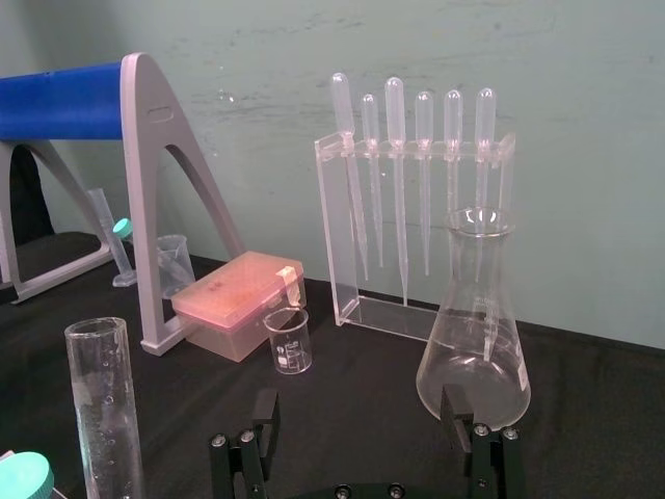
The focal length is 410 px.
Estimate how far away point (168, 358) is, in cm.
41.1
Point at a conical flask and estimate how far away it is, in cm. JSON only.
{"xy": [474, 350], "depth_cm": 30.7}
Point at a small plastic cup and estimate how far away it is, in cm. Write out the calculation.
Pixel: (285, 324)
Edge pixels: (284, 308), (290, 373)
Size in the image = sqrt((290 - 284)^2 + (373 - 308)^2) = 65 px
Real size: about 5.9 cm
Depth = focal length * real size / size in the image = 410 * 5.9 / 65 = 37.2 cm
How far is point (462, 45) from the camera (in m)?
0.553
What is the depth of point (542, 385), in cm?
32.8
